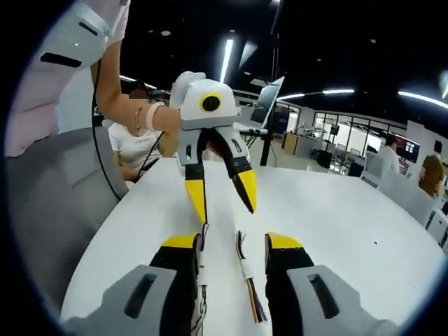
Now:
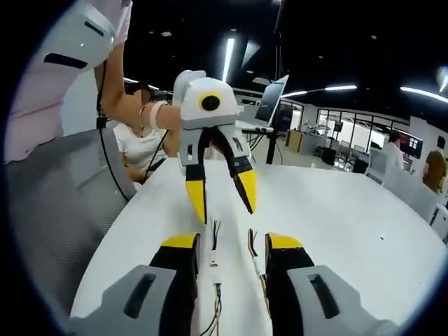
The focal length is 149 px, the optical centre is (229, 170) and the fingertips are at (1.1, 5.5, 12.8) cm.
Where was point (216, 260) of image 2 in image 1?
[203, 262]
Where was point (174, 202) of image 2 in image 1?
[173, 202]
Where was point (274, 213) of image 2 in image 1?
[268, 216]
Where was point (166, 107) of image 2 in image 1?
[163, 108]
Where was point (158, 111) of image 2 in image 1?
[155, 113]
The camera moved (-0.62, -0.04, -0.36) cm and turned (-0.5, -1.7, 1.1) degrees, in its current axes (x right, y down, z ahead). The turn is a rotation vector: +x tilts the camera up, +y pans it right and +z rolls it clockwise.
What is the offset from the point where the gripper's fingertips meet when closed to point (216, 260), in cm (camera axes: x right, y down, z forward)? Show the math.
Match in image 1: (203, 262)
Lens distortion: too large to triangulate
Estimated depth ≈ 18.1 cm
Right of the camera ≈ -1.7 cm
Down from the camera ≈ 12.7 cm
Offset = (right, down, depth) − fingertips = (-1.7, 12.7, 18.1) − (1.1, 5.5, 12.8) = (-2.8, 7.2, 5.3) cm
Between the fingers? no
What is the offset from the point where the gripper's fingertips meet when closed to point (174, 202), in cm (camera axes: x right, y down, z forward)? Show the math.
Match in image 1: (173, 202)
Lens distortion: small
Corrected for the turn = (173, 202) rotated by (0.5, 1.7, -1.1) degrees = (179, 201)
Parallax in x = 179 − 174 = 5 px, too small to triangulate
Estimated depth ≈ 29.9 cm
Right of the camera ≈ -11.7 cm
Down from the camera ≈ 6.8 cm
Offset = (right, down, depth) − fingertips = (-11.7, 6.8, 29.9) − (1.1, 5.5, 12.8) = (-12.8, 1.3, 17.1) cm
Between the fingers? no
